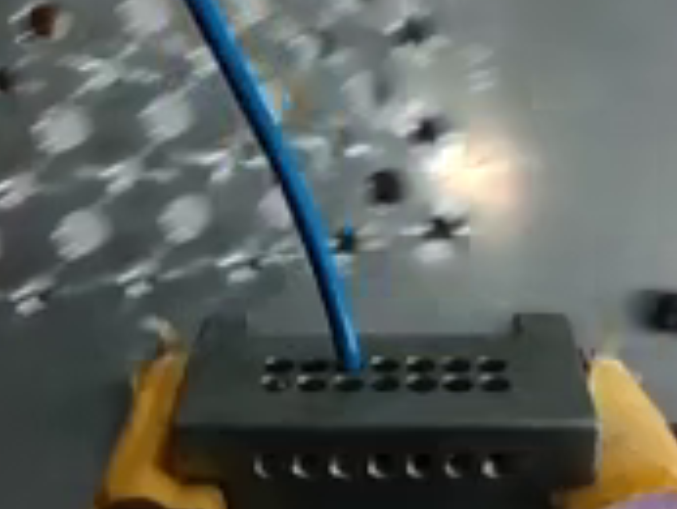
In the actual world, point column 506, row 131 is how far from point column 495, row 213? around 0.7 inches
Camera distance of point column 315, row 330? around 9.2 inches
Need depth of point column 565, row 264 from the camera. around 9.6 inches
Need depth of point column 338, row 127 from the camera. around 9.1 inches
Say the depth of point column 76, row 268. around 8.8 inches
